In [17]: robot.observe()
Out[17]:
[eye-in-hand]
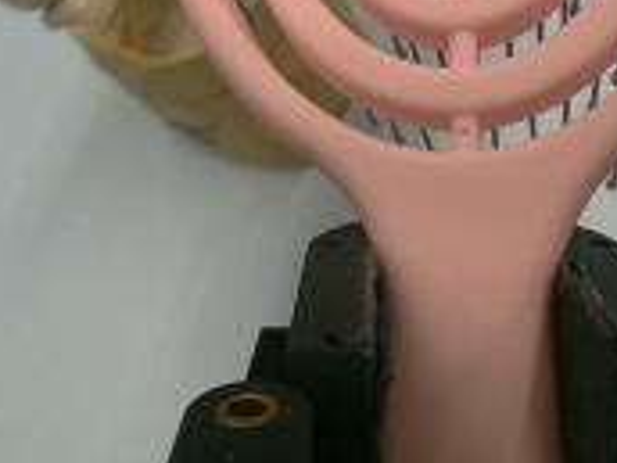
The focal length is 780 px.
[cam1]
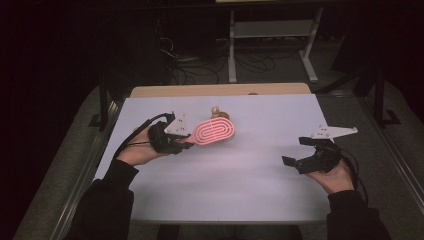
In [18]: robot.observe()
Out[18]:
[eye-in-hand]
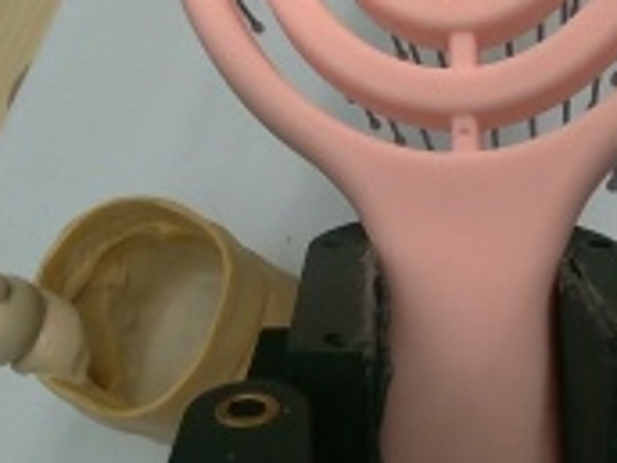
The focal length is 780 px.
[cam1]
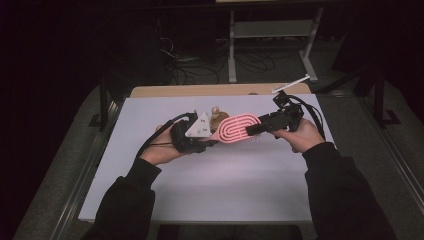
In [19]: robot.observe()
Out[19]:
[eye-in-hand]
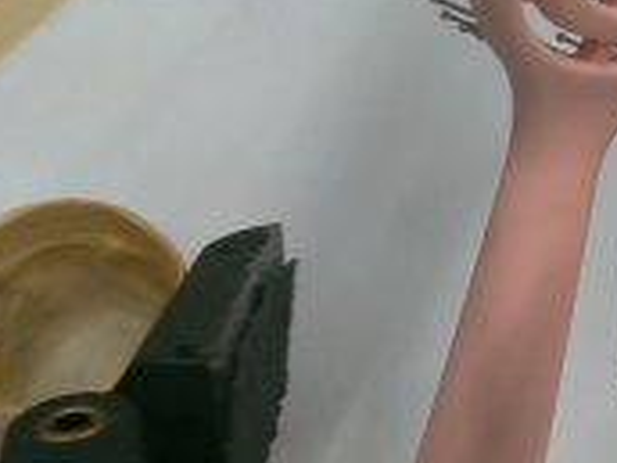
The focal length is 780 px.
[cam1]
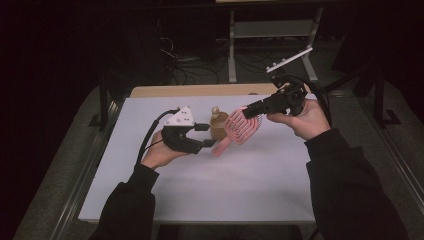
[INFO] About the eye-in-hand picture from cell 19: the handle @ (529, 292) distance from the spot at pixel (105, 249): 16 centimeters
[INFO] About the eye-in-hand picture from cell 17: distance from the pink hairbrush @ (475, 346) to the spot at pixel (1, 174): 28 centimeters
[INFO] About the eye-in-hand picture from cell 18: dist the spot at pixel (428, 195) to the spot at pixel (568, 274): 2 centimeters
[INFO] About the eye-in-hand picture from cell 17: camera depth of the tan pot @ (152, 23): 27 centimeters
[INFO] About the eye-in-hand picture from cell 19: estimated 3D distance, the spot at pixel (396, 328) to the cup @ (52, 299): 12 centimeters
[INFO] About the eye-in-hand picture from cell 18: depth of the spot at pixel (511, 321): 8 centimeters
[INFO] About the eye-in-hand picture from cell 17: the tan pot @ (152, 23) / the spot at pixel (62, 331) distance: 12 centimeters
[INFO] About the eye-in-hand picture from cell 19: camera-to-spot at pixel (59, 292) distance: 26 centimeters
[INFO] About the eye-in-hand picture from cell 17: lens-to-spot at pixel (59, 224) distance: 31 centimeters
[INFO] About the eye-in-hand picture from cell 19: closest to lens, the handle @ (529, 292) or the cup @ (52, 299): The handle
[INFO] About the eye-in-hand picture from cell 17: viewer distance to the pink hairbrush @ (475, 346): 9 centimeters
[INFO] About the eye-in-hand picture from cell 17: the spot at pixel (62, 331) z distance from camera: 29 centimeters
